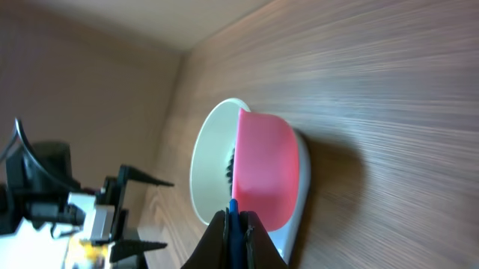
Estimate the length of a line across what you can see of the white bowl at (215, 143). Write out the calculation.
Real size ≈ 16.7 cm
Edge pixels: (202, 220), (228, 99)
Size in pixels = √((228 - 202)² + (220 - 99)²) = 124 px
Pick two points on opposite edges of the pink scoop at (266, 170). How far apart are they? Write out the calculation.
Real size ≈ 3.6 cm
Edge pixels: (234, 168), (298, 173)
Size in pixels = √((298 - 234)² + (173 - 168)²) = 64 px
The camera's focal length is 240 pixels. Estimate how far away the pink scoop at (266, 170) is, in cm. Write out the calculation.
Depth = focal length · real size / size in pixels = 240 · 3.6 / 64 = 13.5 cm
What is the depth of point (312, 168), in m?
0.315
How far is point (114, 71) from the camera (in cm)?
90.7
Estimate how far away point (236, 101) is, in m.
0.315
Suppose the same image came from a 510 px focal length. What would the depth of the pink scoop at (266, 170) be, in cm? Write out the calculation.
Depth = focal length · real size / size in pixels = 510 · 3.6 / 64 = 28.7 cm
